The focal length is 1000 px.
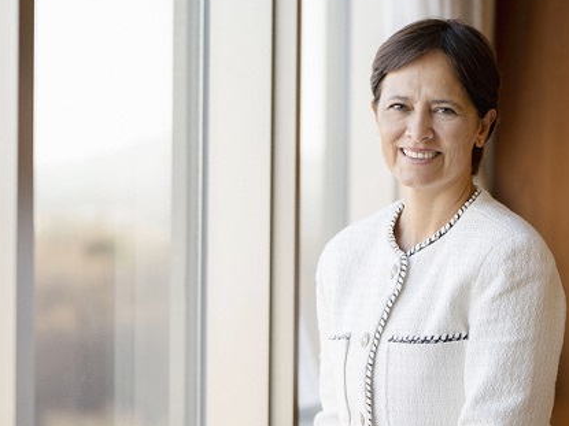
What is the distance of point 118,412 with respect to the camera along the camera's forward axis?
247 centimetres

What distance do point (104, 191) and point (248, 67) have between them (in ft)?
2.14

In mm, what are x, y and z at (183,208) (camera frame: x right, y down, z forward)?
(-281, -11, 2807)

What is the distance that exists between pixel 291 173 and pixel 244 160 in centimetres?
14

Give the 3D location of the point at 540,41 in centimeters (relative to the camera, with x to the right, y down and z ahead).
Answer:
(113, -75, 437)

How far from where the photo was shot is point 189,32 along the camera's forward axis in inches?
110

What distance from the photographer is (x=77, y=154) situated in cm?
225

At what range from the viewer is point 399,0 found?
11.0 ft

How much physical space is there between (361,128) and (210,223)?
115cm

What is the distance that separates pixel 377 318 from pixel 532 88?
3.14m

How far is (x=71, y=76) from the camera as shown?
2.23 meters

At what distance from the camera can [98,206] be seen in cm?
235

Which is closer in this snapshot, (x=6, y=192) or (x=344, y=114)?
(x=6, y=192)

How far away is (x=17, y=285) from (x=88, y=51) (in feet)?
2.86

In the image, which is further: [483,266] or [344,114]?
[344,114]

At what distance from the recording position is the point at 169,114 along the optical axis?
271 centimetres

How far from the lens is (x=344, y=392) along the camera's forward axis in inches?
58.6

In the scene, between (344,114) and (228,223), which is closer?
(228,223)

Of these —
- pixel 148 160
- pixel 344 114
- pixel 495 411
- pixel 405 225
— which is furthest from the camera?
pixel 344 114

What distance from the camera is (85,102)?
2.29m

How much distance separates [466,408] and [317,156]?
240 cm

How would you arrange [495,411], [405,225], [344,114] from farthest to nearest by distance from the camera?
[344,114], [405,225], [495,411]

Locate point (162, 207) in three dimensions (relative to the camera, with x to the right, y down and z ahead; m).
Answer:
(-0.33, -0.01, 2.70)
